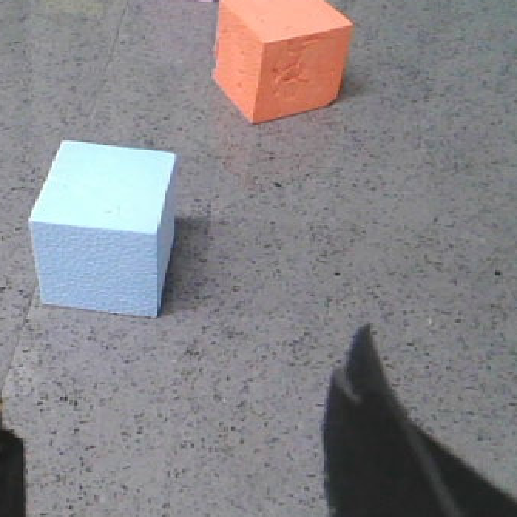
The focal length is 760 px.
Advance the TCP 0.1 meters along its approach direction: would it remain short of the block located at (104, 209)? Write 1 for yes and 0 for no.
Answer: 1
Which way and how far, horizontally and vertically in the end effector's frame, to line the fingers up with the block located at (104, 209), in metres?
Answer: 0.027 meters to the left; 0.042 meters down
